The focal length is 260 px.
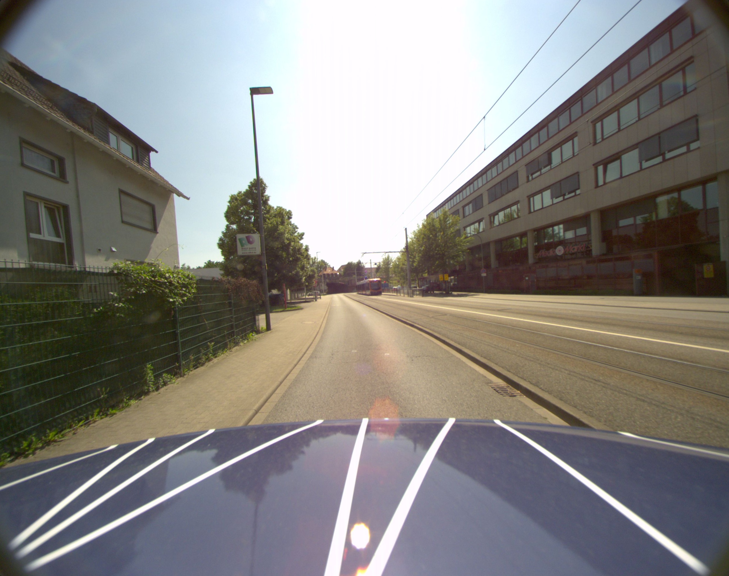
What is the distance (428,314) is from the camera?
1333cm

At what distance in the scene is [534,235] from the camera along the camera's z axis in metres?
29.3

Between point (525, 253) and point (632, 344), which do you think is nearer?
point (632, 344)

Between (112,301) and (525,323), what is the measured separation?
414 inches

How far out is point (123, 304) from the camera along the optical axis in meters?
3.51

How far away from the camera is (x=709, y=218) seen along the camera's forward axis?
15816 millimetres

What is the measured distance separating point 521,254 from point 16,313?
38.0m

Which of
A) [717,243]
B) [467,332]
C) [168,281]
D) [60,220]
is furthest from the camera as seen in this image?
[717,243]

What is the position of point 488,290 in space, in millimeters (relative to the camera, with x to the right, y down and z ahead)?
(16763, -67, 34876)

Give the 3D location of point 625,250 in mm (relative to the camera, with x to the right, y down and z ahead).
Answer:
(20893, -3256, 20564)

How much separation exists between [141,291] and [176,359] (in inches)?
55.9

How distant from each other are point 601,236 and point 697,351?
74.9ft

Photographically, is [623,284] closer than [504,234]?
Yes

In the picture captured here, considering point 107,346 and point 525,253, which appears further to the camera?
point 525,253

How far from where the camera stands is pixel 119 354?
3513mm

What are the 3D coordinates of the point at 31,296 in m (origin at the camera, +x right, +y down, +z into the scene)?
(-3.41, 0.05, 2.61)

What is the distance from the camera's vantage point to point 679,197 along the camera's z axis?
56.3 feet

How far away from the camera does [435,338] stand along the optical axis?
757 cm

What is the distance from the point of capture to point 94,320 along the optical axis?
10.5ft

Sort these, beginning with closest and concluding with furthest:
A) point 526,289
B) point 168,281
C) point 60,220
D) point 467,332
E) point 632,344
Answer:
point 168,281, point 632,344, point 467,332, point 60,220, point 526,289

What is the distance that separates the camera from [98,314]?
3273mm

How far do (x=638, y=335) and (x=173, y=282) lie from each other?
1027cm

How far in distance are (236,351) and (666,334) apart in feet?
35.5
